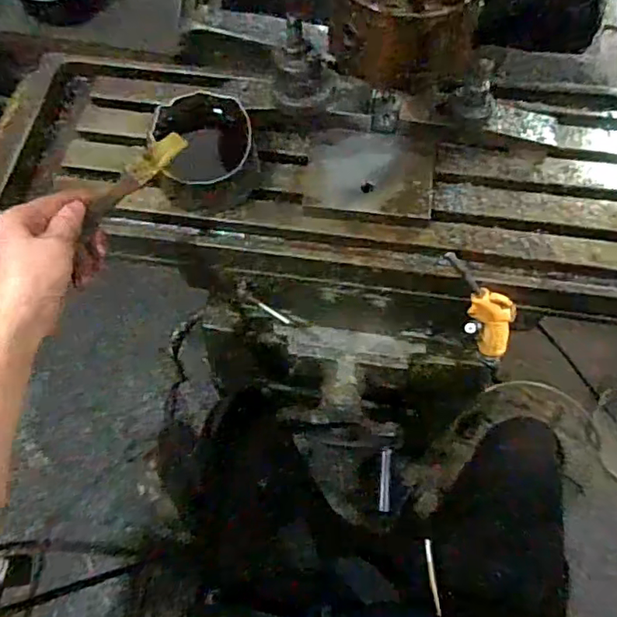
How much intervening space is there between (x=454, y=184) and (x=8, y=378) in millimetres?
449

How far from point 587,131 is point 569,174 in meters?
0.060

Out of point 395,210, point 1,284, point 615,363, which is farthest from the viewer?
point 615,363

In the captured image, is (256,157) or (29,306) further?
(256,157)

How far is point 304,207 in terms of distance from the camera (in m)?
0.562

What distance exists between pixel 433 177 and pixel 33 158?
17.52 inches

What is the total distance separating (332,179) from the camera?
1.841 feet

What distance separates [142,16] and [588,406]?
1458 mm

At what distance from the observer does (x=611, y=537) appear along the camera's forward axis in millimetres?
1271

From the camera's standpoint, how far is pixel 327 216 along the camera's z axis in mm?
564

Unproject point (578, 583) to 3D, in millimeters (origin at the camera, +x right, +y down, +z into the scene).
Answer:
(616, 626, 1252)

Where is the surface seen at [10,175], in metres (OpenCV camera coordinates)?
(-0.327, -0.146, 0.602)

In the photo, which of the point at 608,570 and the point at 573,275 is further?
the point at 608,570

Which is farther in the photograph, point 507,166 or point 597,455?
point 597,455

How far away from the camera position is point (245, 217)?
56.5 cm

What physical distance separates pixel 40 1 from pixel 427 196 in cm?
112.8

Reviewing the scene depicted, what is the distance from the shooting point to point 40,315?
393 millimetres

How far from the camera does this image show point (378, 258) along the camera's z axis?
0.564 metres

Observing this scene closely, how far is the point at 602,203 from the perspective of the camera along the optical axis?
581 mm

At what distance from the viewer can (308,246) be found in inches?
22.50

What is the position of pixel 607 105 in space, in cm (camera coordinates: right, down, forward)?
(33.9, -23.0, 62.2)

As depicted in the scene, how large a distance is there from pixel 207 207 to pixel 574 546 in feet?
3.919

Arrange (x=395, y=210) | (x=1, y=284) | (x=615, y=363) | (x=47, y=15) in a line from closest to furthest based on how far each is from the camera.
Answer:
(x=1, y=284)
(x=395, y=210)
(x=47, y=15)
(x=615, y=363)
